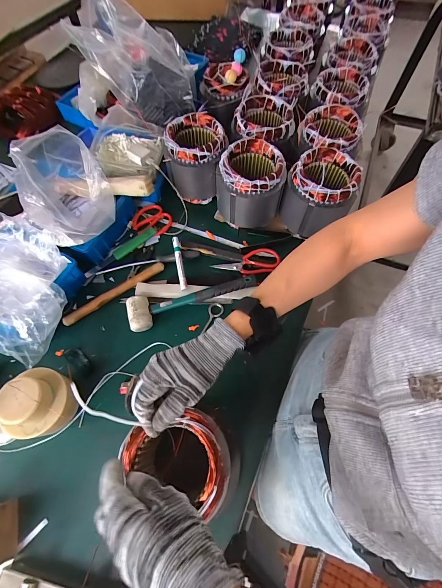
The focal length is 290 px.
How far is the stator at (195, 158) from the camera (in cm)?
72.9
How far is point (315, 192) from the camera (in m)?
0.610
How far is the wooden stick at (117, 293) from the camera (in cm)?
66.2
